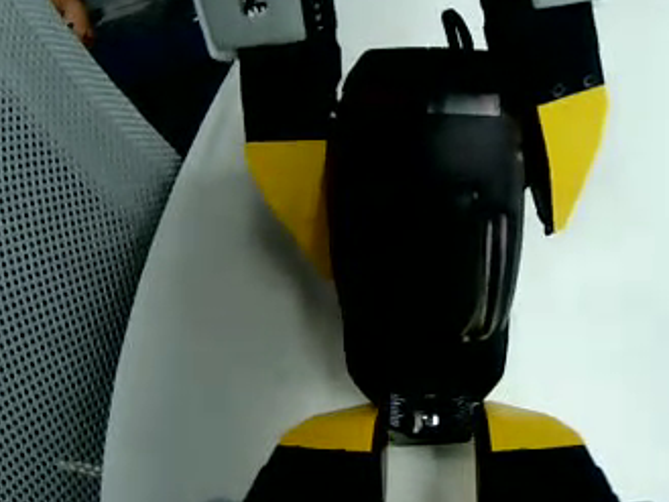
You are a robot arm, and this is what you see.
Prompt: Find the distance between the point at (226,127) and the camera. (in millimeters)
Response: 232 millimeters

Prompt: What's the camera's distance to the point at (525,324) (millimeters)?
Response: 138 millimeters

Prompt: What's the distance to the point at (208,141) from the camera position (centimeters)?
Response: 22.7 centimeters

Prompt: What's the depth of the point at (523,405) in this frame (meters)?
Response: 0.122 meters

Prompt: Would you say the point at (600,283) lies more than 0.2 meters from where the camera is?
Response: No

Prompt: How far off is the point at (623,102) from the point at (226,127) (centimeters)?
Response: 23.1 centimeters

